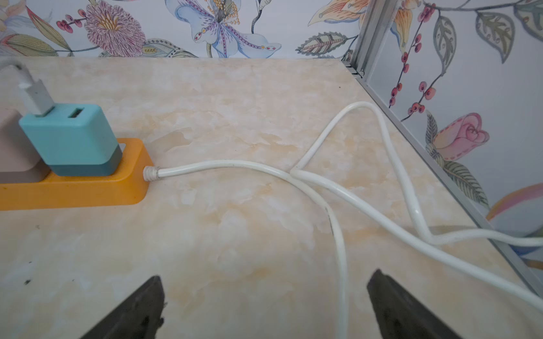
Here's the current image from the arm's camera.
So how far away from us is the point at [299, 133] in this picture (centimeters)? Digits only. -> 26.8
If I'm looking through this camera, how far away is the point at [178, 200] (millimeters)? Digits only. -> 192
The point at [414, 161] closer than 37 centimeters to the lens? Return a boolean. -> True
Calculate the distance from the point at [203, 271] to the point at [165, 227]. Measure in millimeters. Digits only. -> 48
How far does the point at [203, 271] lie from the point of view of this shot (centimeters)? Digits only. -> 15.6
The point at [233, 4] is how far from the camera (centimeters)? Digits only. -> 37.5
